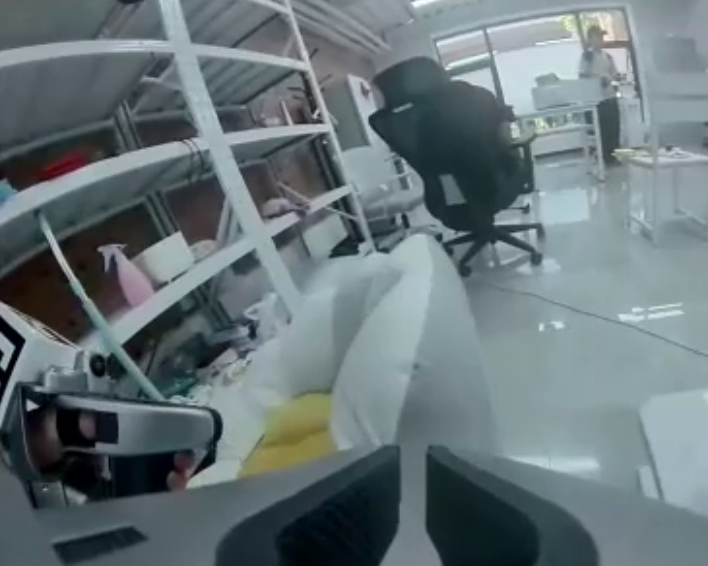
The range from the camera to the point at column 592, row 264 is 1.13 m.
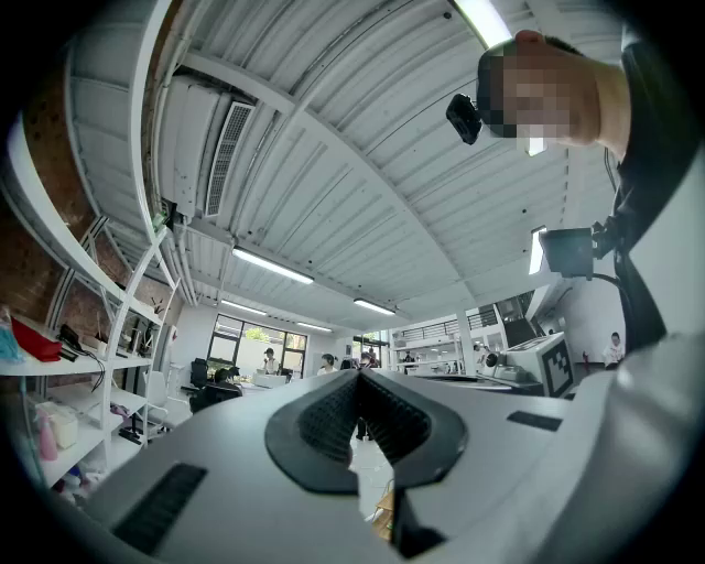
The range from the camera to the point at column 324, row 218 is 1.90 m.
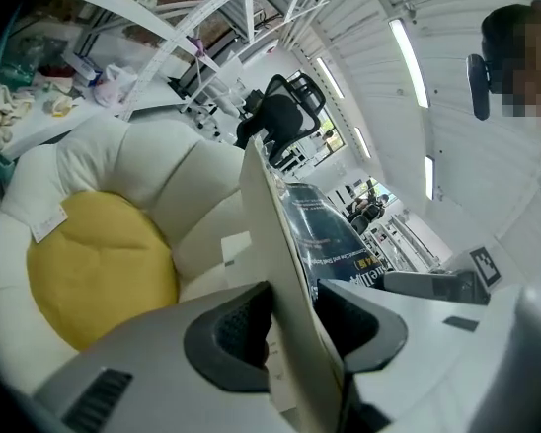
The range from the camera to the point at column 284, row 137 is 1.07 m.
